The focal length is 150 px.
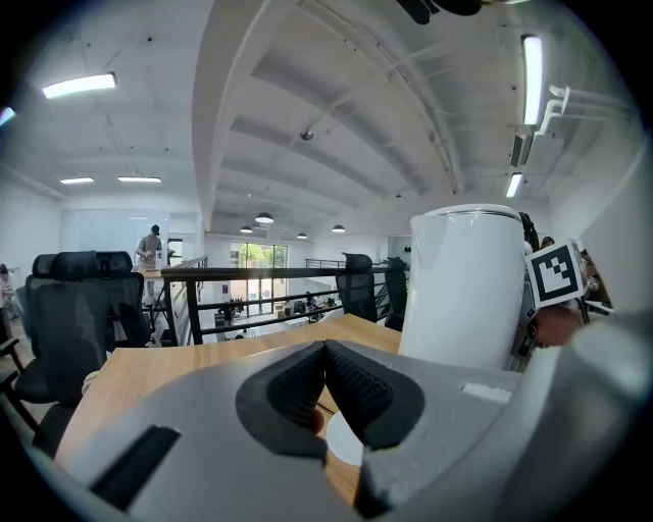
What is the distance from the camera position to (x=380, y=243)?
20.586 ft

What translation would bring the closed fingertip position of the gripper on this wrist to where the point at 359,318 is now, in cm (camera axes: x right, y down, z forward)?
(19.8, 30.5, 79.9)

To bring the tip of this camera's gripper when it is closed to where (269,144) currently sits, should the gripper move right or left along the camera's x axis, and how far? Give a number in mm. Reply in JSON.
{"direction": "left", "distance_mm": 1346}

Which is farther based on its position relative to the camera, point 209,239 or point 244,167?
point 209,239

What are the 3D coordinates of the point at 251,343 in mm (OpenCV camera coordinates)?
(-309, 339, 553)

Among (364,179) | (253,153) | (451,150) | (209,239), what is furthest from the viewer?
(209,239)

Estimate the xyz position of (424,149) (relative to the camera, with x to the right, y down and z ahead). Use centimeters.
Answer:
(229.0, -261.2, 274.2)

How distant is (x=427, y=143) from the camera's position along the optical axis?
2.518 meters

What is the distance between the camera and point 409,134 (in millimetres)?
2401

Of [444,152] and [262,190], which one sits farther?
[262,190]

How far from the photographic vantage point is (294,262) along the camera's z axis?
685.3cm

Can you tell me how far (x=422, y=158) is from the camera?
10.166ft

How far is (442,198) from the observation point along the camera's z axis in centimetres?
431.5

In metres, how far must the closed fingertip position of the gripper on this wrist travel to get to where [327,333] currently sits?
0.661

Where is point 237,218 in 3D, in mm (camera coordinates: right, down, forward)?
(-3912, -1868, 6059)

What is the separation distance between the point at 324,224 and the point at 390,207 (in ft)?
9.569

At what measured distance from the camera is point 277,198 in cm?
554.1

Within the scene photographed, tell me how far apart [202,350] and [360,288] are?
1.210 metres

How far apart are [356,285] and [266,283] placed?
686.6cm

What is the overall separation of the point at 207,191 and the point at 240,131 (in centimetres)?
151.5

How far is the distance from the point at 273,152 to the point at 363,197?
390.2 centimetres

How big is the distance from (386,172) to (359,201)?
2299 mm

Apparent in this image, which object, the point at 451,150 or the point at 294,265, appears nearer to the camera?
the point at 451,150

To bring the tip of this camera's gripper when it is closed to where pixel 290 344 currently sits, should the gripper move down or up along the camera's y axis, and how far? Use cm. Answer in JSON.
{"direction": "down", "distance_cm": 29.2}

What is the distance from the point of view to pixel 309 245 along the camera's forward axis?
6.883 m

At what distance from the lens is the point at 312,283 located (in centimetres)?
710.1

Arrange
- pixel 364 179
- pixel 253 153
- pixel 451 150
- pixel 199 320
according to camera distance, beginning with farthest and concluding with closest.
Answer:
pixel 364 179 → pixel 253 153 → pixel 451 150 → pixel 199 320
